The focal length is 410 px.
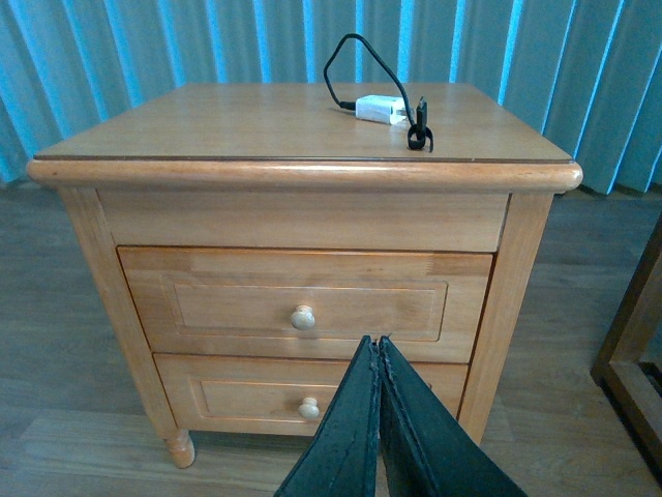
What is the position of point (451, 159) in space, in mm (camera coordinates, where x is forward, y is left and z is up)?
(351, -103, 80)

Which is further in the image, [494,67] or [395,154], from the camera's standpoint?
[494,67]

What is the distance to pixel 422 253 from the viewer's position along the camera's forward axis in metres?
0.407

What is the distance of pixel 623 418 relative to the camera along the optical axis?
711 mm

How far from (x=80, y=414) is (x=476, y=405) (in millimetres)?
687

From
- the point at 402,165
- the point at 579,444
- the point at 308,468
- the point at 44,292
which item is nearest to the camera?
the point at 308,468

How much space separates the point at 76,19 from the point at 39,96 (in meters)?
0.342

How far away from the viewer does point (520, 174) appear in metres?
0.346

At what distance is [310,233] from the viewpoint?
40.1 centimetres

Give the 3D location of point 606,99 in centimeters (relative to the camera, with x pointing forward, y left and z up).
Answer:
(133.8, -90.4, 50.5)

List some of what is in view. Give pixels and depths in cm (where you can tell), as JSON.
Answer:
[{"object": "nightstand", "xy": [301, 128]}, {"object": "drawer", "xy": [305, 302], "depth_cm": 44.7}]

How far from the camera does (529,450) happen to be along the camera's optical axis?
66.5cm

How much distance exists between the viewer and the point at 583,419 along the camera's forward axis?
711 millimetres

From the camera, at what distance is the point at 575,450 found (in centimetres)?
66.3

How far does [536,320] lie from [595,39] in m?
0.894

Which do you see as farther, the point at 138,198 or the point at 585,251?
the point at 585,251

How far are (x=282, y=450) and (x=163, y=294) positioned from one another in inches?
14.48

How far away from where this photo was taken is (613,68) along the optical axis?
128.6cm
